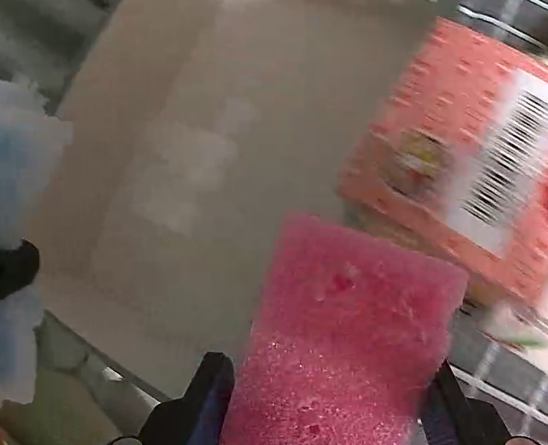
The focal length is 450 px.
Estimate the camera's range to pixel (298, 18). Measure in inches. Format: JSON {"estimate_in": 12.5}
How far is it from pixel (503, 9) over to pixel (532, 237)? Measure in inches. Format: JSON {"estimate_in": 9.5}
Estimate the distance from the camera to pixel (465, 100). Measure in inches. Format: JSON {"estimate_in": 5.2}
between pixel (111, 31) and pixel (130, 235) which is further from camera
Format: JSON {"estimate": "pixel (130, 235)"}
How much distance separates the camera from pixel (525, 351)? Measure in inches. Format: JSON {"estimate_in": 7.4}
